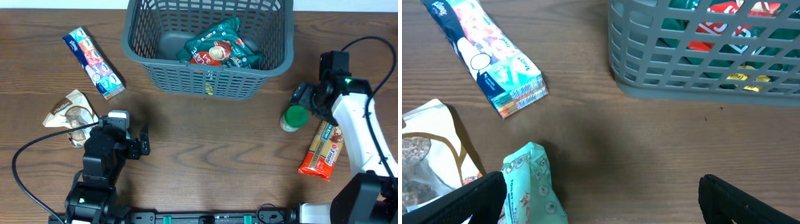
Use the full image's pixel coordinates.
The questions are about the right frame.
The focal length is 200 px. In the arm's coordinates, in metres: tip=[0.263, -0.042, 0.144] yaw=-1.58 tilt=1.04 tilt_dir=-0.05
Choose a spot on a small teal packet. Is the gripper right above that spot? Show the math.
Small teal packet: pixel (529, 187)
Where the gripper would land: (591, 219)
Error right in the image ~ -0.060 m
Error up in the image ~ 0.021 m
Image right, in the arm's axes = (cos(yaw), sin(yaw)) = (cos(-1.58), sin(-1.58)) = (-0.009, -1.000)
Image up, in the arm's axes = (-sin(yaw), cos(yaw)) = (1.000, -0.009)
Move = error right * image right + error up * image up = -0.060 * (-0.009, -1.000) + 0.021 * (1.000, -0.009) = (0.022, 0.060) m
Goal = tip + move = (0.263, -0.042) + (0.022, 0.060) = (0.285, 0.018) m
Distance to move = sqrt(0.022**2 + 0.060**2) = 0.064 m
Lined up (within 0.02 m)? 0.064 >= 0.02, so no
